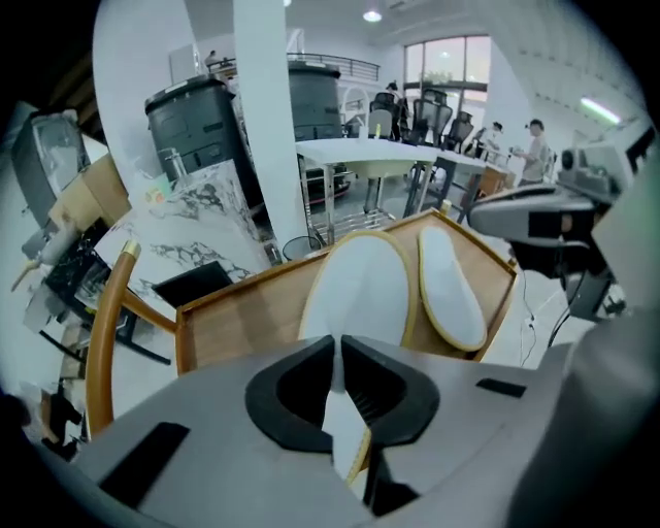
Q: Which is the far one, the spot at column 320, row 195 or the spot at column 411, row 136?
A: the spot at column 411, row 136
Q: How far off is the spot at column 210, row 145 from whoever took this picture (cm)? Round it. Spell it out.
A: sixty-four centimetres
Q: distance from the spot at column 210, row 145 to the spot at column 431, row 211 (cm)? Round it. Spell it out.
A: one hundred sixteen centimetres
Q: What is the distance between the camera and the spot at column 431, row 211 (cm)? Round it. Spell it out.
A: thirty-nine centimetres
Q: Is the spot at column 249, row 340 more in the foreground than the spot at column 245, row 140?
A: yep
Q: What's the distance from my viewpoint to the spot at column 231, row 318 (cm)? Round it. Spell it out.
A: twenty centimetres
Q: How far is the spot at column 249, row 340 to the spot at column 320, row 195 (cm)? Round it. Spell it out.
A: one hundred fourteen centimetres
